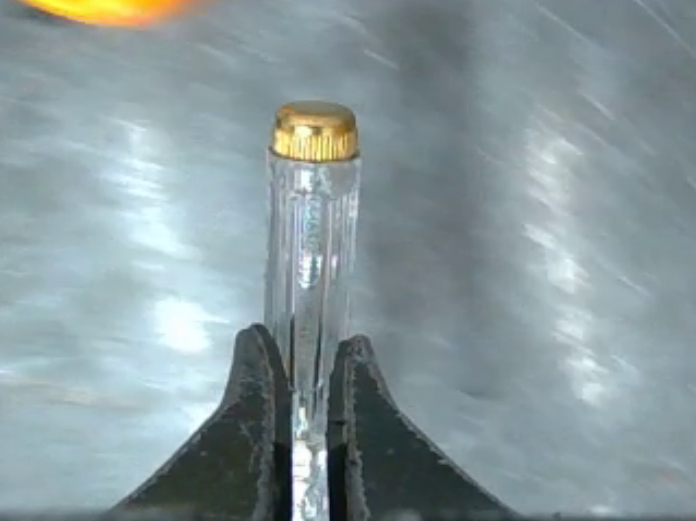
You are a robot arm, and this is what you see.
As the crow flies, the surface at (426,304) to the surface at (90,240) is 0.08 meters.
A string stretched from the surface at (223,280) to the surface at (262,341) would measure 0.06 meters.
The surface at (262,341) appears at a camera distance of 0.13 meters.
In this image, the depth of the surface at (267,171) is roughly 0.19 meters.
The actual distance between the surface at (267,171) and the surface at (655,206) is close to 0.08 meters.
